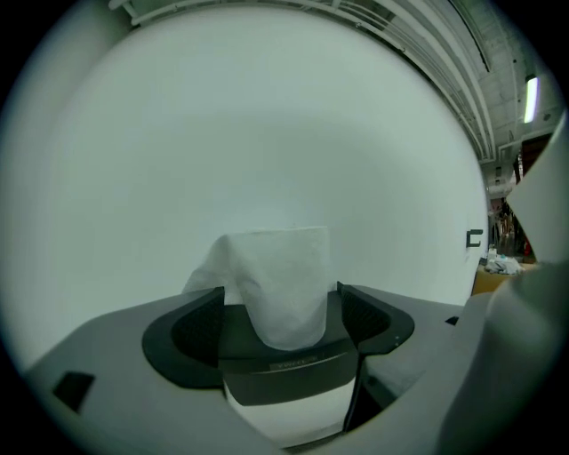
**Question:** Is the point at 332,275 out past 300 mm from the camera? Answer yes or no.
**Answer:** no

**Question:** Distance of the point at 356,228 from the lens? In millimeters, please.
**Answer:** about 197 mm

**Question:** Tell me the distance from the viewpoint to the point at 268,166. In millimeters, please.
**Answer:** about 167 mm

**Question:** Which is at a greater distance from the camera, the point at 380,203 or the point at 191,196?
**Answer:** the point at 380,203

